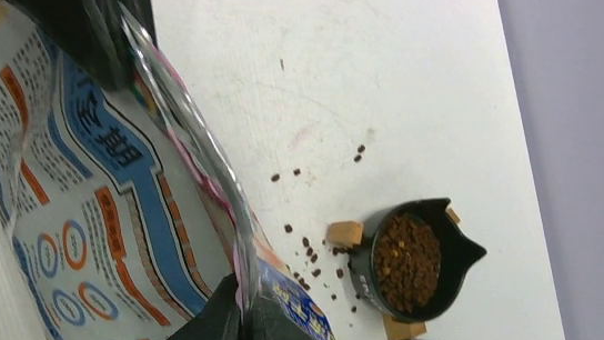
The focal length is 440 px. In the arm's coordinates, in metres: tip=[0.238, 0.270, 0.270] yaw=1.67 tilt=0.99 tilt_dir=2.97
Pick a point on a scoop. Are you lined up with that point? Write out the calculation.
Scoop: at (462, 252)
Spot straight below the gripper: (137, 273)
Offset right in the image ≈ 0.332 m
Offset up in the image ≈ 0.022 m
Image right, in the arm's axes = (cos(yaw), sin(yaw)) = (cos(1.67), sin(1.67)) = (-0.099, 0.995)
Image up, in the arm's axes = (-sin(yaw), cos(yaw)) = (-0.995, -0.099)
Move = offset right × image right + offset up × image up = 0.332 × (-0.099, 0.995) + 0.022 × (-0.995, -0.099) = (-0.055, 0.328) m
Target = tip + move = (0.238, 0.270) + (-0.055, 0.328) = (0.183, 0.598) m
Distance to move = √((-0.055)² + 0.328²) = 0.333 m
Lined up (within 0.02 m)? 0.333 ≥ 0.02, so no
